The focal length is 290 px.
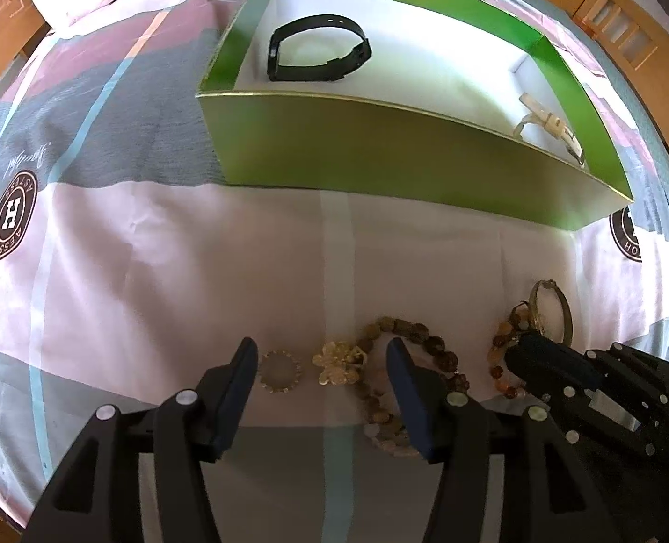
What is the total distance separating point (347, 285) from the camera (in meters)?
0.148

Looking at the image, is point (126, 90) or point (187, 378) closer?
point (187, 378)

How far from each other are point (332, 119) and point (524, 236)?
158mm

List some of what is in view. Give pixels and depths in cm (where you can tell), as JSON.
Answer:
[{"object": "brown bead bracelet", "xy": [414, 338]}, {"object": "cream strap", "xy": [549, 125]}, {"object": "patterned bedsheet", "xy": [133, 277], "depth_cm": 13.0}, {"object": "black band", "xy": [317, 54]}, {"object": "small ring", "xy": [279, 370]}, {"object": "green box", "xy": [405, 145], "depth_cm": 11.4}]

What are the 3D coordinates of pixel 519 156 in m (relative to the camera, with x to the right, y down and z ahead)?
(0.088, -0.054, 0.108)

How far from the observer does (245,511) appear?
11.0 centimetres

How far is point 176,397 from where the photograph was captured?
71 mm

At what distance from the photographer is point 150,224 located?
138mm

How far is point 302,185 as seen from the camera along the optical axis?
0.153 metres

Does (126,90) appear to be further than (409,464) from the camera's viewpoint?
Yes

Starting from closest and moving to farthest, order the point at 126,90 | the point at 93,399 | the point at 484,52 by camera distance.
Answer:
the point at 93,399, the point at 126,90, the point at 484,52

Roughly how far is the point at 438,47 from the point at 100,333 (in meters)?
0.368

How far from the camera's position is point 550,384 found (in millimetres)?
108

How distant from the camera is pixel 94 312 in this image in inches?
4.76

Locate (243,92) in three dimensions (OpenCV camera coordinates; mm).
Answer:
(-31, -64, 84)

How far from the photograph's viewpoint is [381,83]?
0.185 meters

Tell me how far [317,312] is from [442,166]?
0.313 ft

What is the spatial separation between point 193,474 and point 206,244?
0.385 feet
